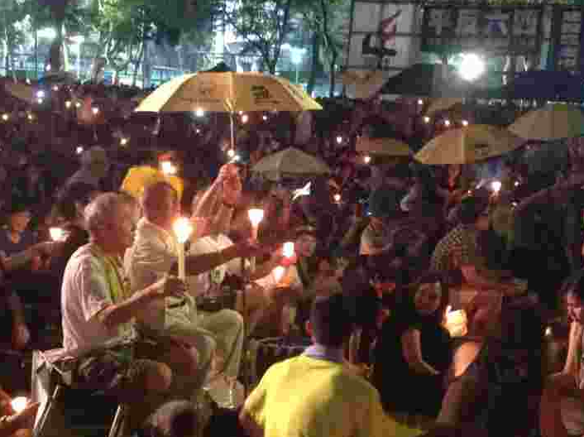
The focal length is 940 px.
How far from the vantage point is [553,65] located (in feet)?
91.3

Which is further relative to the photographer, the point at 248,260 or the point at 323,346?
the point at 248,260

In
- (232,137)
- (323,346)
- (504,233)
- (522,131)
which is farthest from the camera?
(522,131)

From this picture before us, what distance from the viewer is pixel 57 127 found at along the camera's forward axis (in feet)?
51.7

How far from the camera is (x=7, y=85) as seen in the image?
18674 mm

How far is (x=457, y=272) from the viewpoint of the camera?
7.28 m

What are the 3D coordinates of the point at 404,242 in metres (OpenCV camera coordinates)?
(0.97, 0.20, 8.12)

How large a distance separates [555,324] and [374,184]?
11.9 feet

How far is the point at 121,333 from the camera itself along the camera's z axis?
5094 mm

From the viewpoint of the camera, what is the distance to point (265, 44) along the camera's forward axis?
39.0 m

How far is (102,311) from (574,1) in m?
37.6

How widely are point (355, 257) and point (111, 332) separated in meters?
3.31

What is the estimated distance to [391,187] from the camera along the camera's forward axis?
390 inches

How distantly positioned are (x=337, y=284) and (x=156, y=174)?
2.10 meters

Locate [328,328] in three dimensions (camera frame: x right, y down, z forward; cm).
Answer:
(16, 47, 405)

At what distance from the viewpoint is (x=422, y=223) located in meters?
9.13

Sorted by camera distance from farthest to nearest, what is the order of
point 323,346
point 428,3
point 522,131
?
point 428,3 → point 522,131 → point 323,346

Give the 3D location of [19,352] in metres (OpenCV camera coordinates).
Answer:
(-1.80, 0.89, 6.21)

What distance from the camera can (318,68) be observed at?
46.4 meters

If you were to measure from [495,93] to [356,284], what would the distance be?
15.0m

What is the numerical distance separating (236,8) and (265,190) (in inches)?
1280

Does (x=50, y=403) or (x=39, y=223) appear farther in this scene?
(x=39, y=223)

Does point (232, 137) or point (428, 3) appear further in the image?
point (428, 3)
